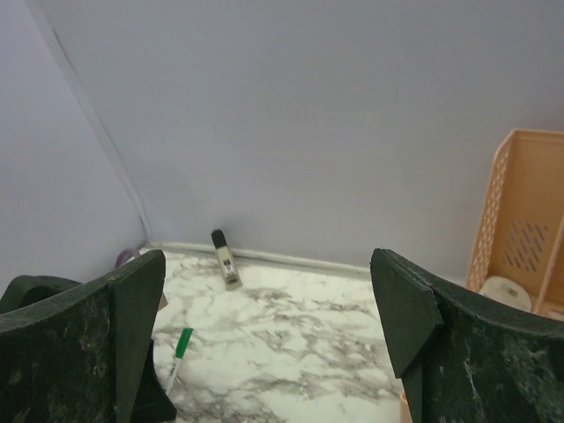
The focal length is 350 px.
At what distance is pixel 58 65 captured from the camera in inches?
27.16

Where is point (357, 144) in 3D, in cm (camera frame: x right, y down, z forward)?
(11.9, -11.0, 56.0)

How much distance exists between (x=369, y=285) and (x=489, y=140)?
0.309 m

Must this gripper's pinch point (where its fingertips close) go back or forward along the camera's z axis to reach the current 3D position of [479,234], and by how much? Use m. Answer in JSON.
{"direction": "forward", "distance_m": 0.299}

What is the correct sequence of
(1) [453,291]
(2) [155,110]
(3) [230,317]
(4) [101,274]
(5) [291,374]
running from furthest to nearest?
(4) [101,274] > (2) [155,110] > (3) [230,317] > (5) [291,374] > (1) [453,291]

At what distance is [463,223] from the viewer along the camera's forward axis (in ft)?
1.844

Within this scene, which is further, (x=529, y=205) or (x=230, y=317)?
(x=230, y=317)

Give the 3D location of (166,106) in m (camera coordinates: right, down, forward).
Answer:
(-0.225, -0.206, 0.666)

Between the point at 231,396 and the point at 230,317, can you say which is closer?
the point at 231,396

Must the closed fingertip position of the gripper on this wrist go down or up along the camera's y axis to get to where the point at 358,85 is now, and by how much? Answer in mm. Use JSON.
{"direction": "up", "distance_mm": 206}

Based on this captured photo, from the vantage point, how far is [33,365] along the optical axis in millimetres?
69

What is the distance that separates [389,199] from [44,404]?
570 millimetres

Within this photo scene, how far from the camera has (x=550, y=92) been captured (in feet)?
1.391

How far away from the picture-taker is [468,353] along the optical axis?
0.240 ft

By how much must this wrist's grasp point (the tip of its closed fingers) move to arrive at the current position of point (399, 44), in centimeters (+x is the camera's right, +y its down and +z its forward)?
(16.2, -24.3, 31.0)

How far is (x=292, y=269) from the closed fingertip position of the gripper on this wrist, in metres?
0.570

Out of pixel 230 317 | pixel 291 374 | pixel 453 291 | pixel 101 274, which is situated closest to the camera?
pixel 453 291

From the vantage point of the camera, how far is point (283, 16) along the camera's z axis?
0.497 meters

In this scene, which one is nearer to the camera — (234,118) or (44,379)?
(44,379)

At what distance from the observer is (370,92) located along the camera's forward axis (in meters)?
0.507

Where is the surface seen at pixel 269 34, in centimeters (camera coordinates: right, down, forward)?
(-2.2, -26.8, 51.9)

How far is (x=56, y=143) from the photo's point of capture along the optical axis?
689 millimetres

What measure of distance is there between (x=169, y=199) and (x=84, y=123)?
0.787 ft

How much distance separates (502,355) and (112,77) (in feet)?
2.563

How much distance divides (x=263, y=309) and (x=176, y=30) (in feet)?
1.647

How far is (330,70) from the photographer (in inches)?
20.17

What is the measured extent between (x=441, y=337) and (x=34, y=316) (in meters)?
0.097
